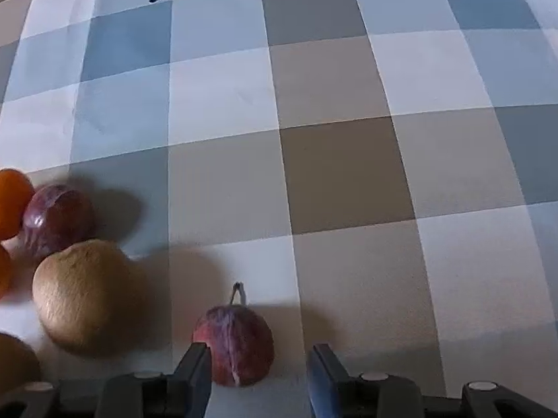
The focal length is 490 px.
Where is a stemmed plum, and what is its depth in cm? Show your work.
Pixel: (235, 343)
Edge pixels: (217, 306), (255, 382)
Size in the image = sqrt((255 - 217)^2 + (382 - 306)^2) = 85 px
True size: about 3.6 cm
Distance = focal length * true size / size in the image = 490 * 3.6 / 85 = 20.8 cm
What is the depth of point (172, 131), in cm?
28.0
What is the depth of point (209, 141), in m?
0.27
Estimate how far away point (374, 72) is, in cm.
27.8
